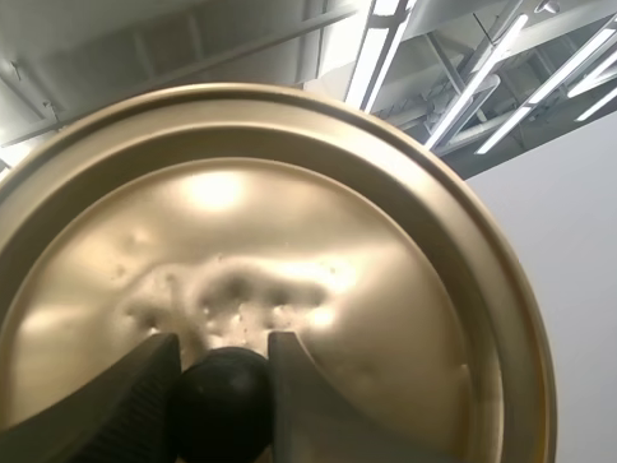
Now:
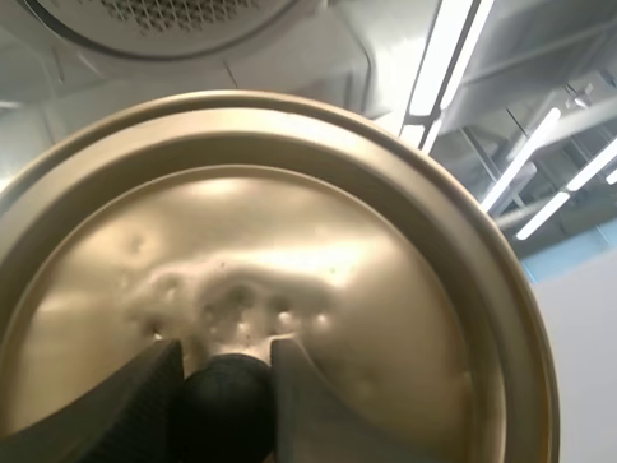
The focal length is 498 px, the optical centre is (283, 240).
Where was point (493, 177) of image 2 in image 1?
[458, 90]
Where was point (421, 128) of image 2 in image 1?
[385, 31]
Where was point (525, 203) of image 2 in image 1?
[487, 118]
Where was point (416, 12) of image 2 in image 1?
out of view
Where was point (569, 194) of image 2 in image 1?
[529, 108]
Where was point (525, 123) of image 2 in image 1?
[493, 30]
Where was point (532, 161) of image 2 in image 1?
[496, 73]
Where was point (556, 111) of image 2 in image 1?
[524, 18]
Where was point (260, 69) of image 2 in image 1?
out of view
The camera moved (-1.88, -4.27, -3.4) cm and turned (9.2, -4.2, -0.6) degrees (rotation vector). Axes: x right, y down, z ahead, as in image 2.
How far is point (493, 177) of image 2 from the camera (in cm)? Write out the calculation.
In image 1: (458, 90)
Lens distortion: small
Without the rotation = (458, 90) rotated by (-9.2, 4.2, 0.6) degrees = (494, 173)
Shift in y = 173 - 177 = -4 px, too small to triangulate
Estimated depth ≈ 448.2 cm
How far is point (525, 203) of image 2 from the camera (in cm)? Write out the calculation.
In image 1: (487, 118)
Lens distortion: small
Without the rotation = (487, 118) rotated by (-9.2, 4.2, 0.6) degrees = (526, 200)
Shift in y = 200 - 203 = -3 px, too small to triangulate
Estimated depth ≈ 555.8 cm
